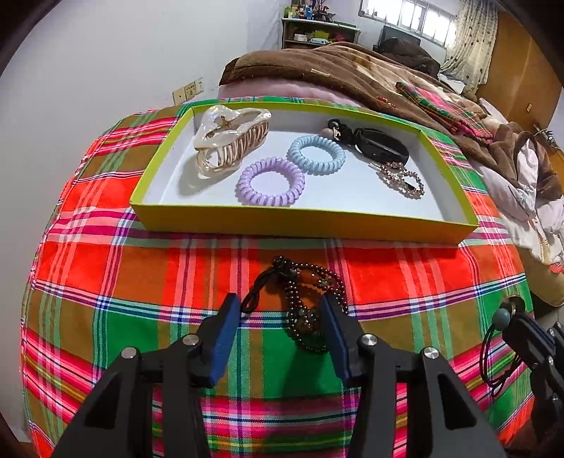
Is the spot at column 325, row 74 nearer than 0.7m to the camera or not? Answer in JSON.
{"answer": true}
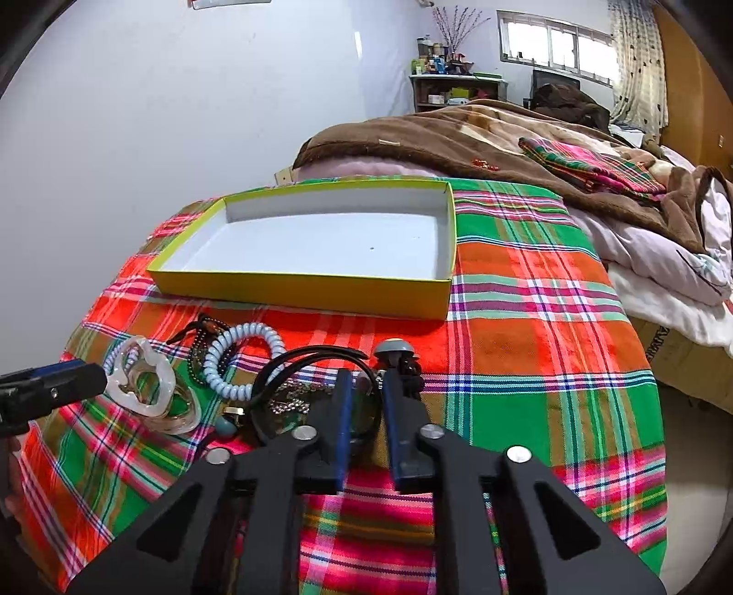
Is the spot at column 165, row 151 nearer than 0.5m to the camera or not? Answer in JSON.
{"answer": false}
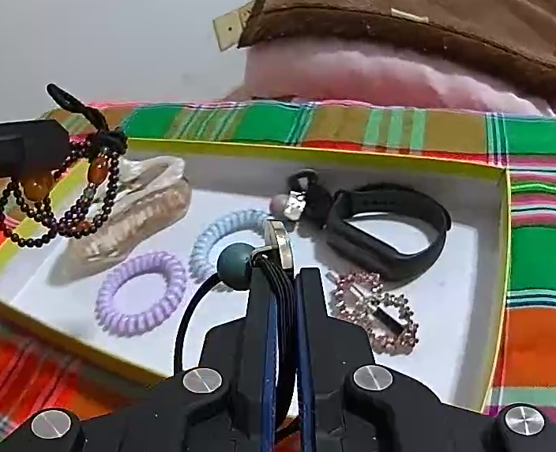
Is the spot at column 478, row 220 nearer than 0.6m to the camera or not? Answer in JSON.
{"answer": true}
